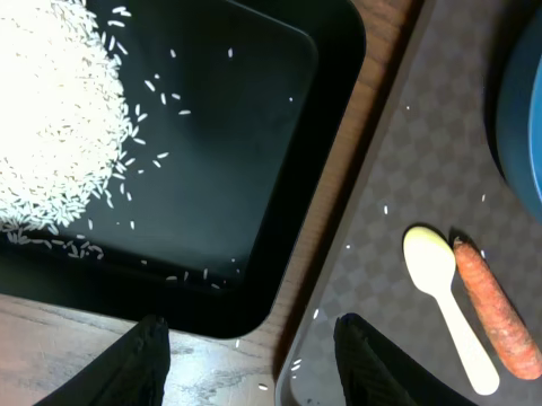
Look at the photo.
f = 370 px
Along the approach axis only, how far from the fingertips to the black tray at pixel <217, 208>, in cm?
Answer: 13 cm
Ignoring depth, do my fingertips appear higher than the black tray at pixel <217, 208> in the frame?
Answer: no
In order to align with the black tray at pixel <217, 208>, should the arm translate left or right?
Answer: left
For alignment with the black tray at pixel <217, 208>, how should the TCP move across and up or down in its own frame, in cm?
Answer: 2 cm to the left, 3 cm down
